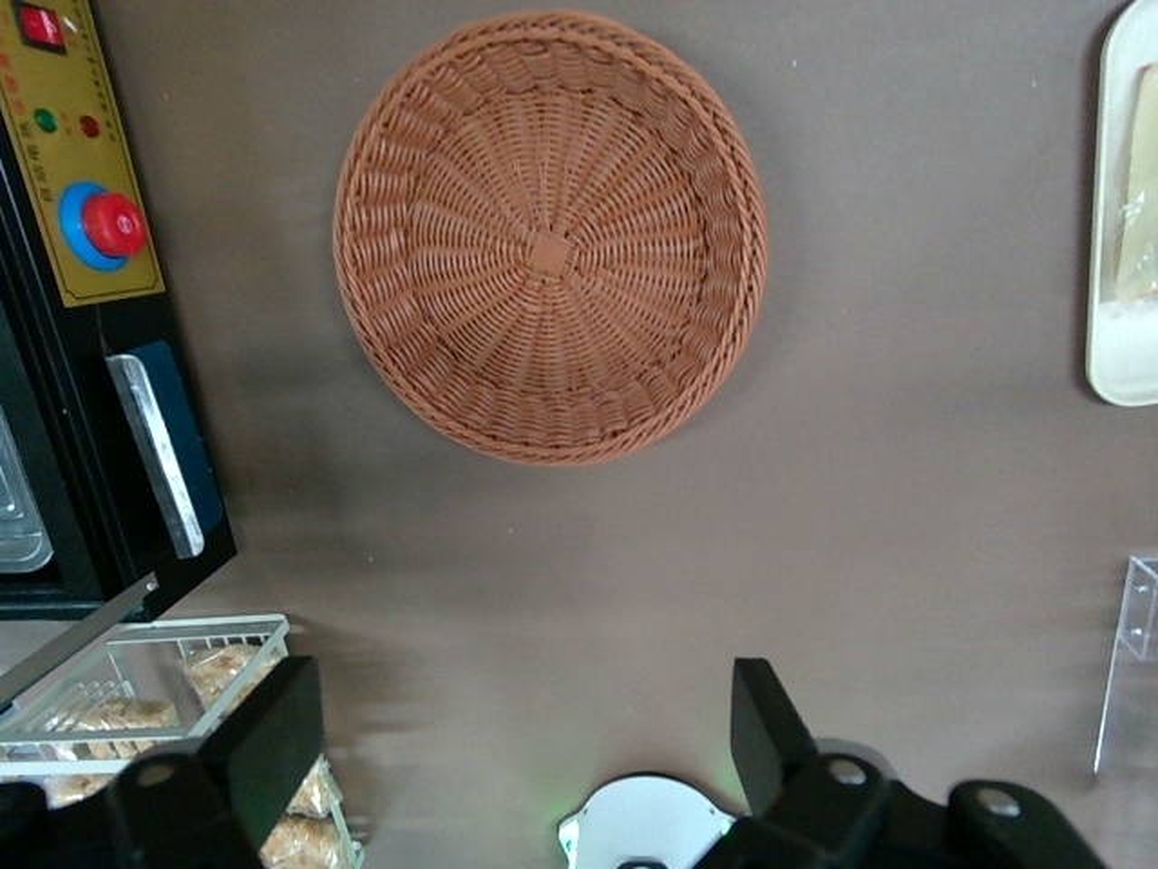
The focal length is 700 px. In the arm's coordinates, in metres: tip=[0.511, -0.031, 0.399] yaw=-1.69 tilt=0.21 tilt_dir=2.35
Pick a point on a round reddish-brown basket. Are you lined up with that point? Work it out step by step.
Round reddish-brown basket: at (552, 230)
Spot straight below the gripper: (632, 347)
Gap right in the picture ≈ -0.056 m
Gap up in the picture ≈ 0.084 m
Picture right, in the arm's axes = (cos(yaw), sin(yaw)) = (cos(-1.69), sin(-1.69)) = (-0.119, -0.993)
Picture up, in the arm's axes = (-sin(yaw), cos(yaw)) = (0.993, -0.119)
Move = gap right · picture right + gap up · picture up = -0.056 · (-0.119, -0.993) + 0.084 · (0.993, -0.119) = (0.090, 0.046) m
New position = tip + move = (0.511, -0.031) + (0.090, 0.046) = (0.601, 0.015) m
Distance to move = √(0.090² + 0.046²) = 0.101 m
Lined up (within 0.02 m)? 0.101 ≥ 0.02, so no
